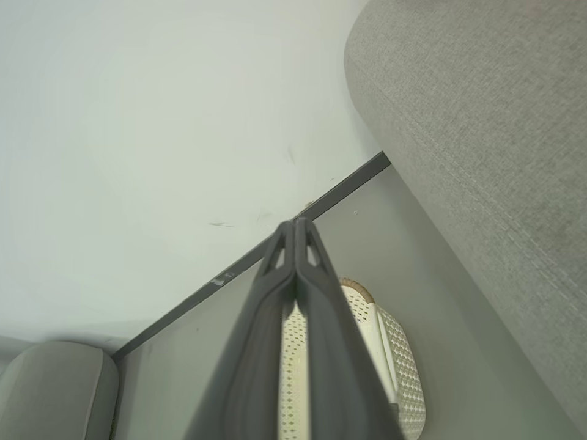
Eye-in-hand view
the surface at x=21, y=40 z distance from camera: 0.379 meters
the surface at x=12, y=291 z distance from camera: 0.780 meters
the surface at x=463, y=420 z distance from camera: 0.387 meters
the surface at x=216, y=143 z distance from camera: 0.558 meters
